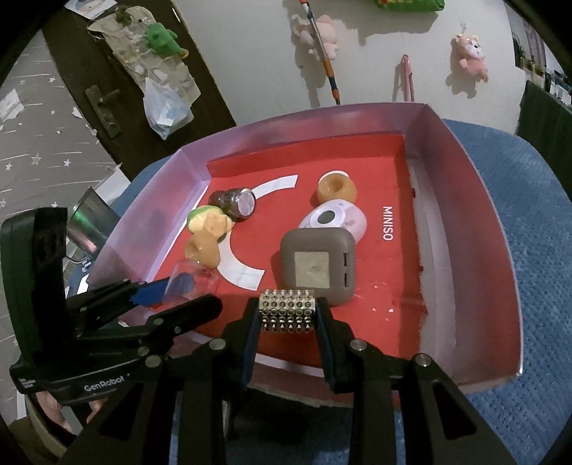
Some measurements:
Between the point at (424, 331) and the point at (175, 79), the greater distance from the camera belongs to the point at (175, 79).
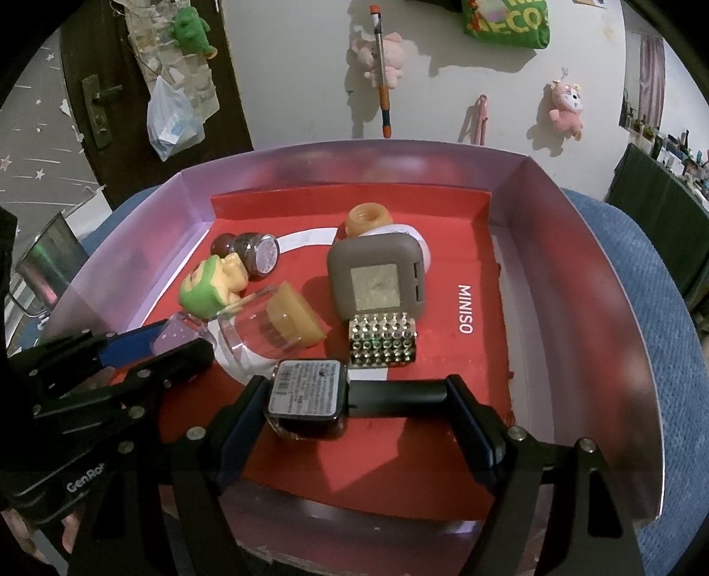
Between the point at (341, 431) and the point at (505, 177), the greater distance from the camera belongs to the point at (505, 177).
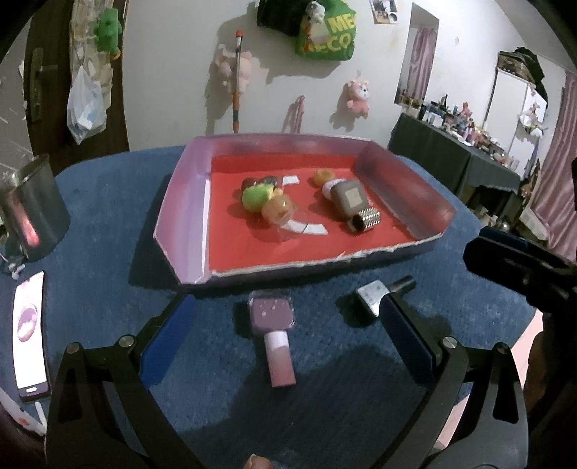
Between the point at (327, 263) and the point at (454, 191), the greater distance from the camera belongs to the point at (454, 191).
